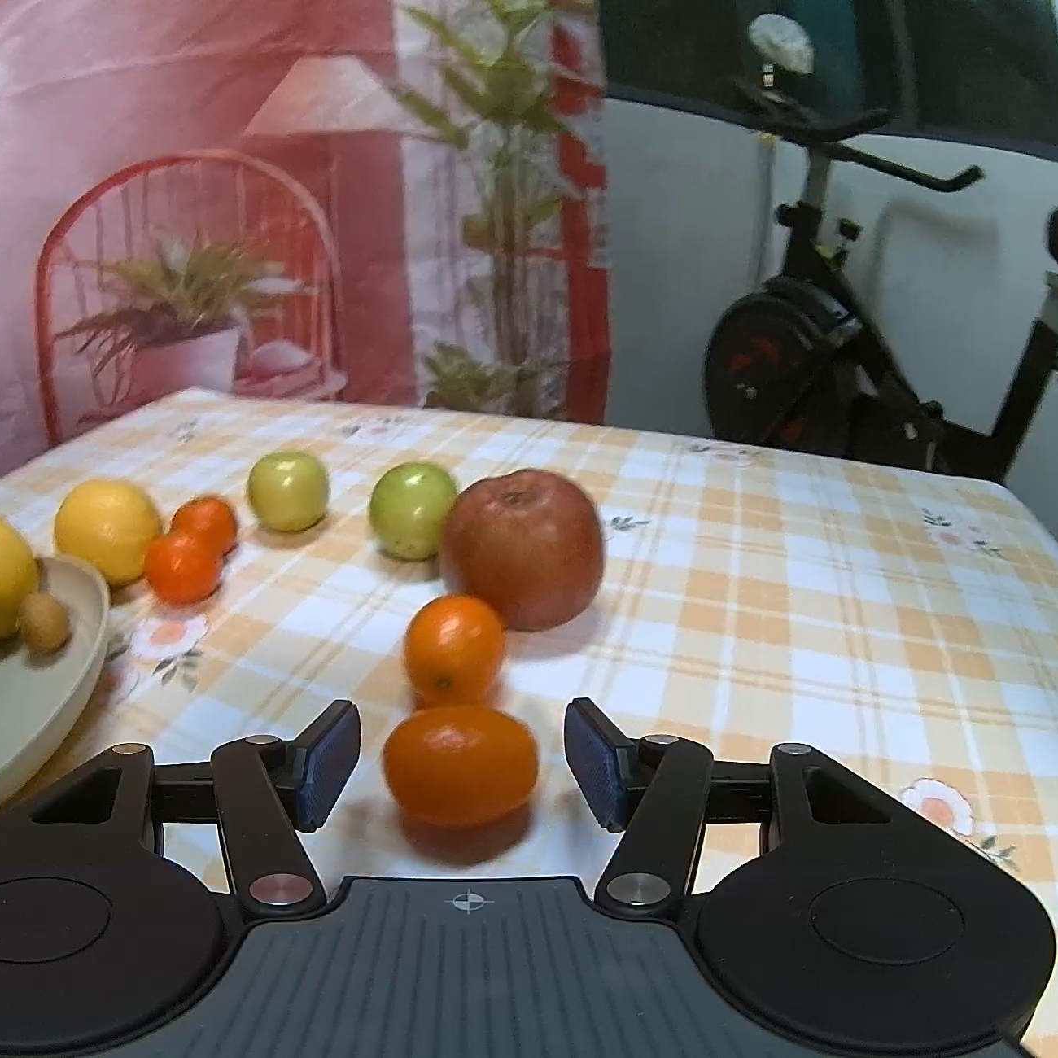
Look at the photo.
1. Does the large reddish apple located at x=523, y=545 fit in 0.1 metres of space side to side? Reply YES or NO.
YES
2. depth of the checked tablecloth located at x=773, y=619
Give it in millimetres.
About 235 millimetres
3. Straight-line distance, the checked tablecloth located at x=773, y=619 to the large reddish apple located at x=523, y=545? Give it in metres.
About 0.117 metres
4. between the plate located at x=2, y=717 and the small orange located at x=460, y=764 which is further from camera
The plate
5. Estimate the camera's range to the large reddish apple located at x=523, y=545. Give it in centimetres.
About 21.7 centimetres
